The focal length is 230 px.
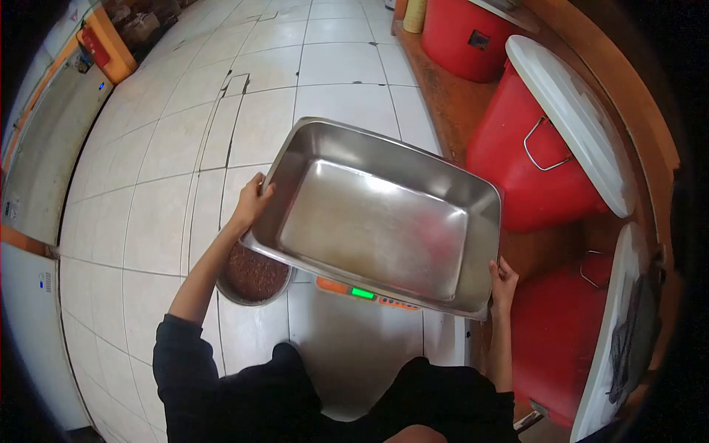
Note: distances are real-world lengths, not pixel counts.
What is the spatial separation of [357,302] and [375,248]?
0.519ft

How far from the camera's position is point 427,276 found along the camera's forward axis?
537 mm

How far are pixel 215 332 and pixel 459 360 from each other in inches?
30.83

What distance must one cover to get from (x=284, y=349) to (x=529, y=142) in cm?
75.8

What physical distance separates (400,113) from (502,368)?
35.41 inches

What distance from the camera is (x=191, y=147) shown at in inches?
30.09

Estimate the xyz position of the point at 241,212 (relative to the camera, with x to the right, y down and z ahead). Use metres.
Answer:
(-0.171, -0.013, 0.363)

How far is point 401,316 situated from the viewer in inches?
23.50

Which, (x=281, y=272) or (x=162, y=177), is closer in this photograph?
(x=281, y=272)

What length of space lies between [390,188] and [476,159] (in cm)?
29.0

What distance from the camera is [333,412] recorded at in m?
0.456

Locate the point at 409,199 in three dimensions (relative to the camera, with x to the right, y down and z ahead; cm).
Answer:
(18.6, -5.7, 60.0)

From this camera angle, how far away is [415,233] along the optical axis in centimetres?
58.1

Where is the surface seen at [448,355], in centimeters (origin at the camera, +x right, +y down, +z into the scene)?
(33.8, 42.6, 56.4)

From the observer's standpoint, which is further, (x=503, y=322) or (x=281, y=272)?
(x=281, y=272)

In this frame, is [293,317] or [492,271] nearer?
[492,271]

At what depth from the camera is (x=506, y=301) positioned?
0.330 m

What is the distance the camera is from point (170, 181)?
720mm

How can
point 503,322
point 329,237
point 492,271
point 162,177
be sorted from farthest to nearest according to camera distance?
1. point 162,177
2. point 329,237
3. point 492,271
4. point 503,322

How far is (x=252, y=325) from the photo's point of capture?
1.966ft

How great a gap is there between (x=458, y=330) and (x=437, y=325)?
0.276 ft

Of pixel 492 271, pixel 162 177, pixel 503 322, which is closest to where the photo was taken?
pixel 503 322

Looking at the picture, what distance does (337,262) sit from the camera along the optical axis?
548mm
